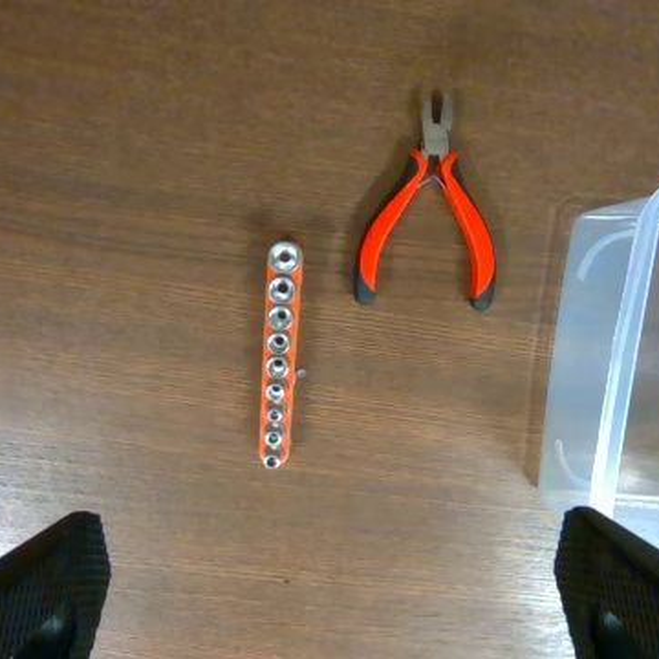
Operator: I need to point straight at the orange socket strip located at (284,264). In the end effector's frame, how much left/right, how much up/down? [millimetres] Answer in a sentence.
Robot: It's 26mm left and 29mm down.
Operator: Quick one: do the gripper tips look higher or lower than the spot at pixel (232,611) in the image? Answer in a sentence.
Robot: The gripper tips are higher in the image.
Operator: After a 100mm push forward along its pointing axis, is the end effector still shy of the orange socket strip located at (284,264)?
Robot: yes
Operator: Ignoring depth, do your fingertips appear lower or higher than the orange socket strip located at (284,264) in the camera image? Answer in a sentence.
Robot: In the camera image, the fingertips appear lower than the orange socket strip located at (284,264).
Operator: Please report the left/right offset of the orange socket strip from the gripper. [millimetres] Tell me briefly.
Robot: Approximately 26mm left.
